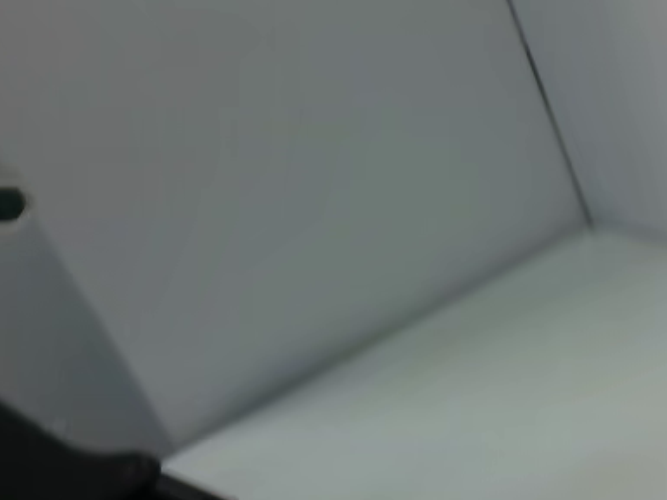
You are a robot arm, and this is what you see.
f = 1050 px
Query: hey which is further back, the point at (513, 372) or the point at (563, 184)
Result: The point at (563, 184).
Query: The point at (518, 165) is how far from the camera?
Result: Around 85.4cm.
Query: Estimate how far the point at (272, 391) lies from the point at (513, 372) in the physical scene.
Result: Around 22.1cm.
